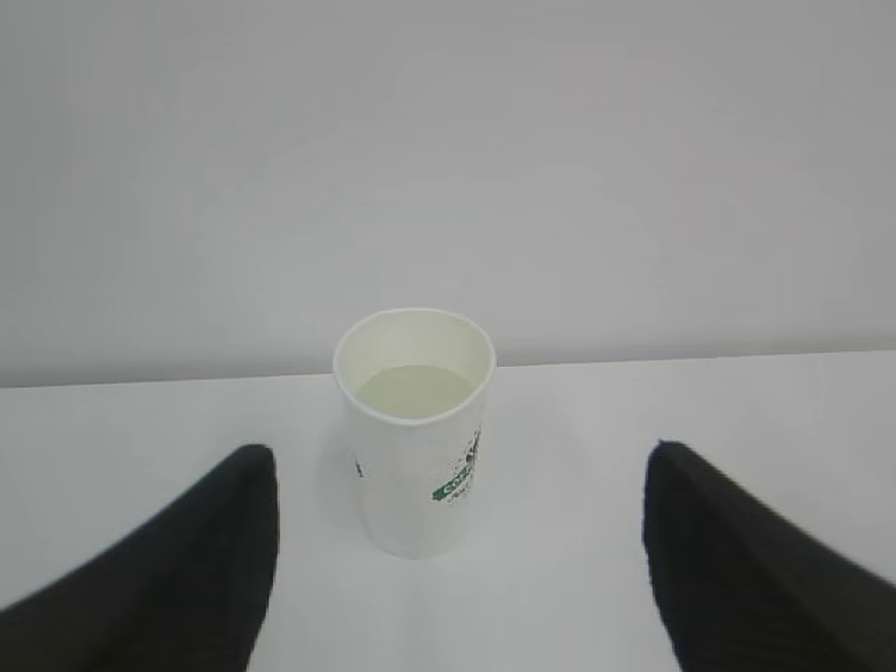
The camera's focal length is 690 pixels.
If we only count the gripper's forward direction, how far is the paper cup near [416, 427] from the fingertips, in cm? About 16.0 cm, forward only.
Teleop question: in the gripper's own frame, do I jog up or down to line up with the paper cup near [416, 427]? Shift down.
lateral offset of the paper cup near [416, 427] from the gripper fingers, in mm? Approximately 17 mm to the left.
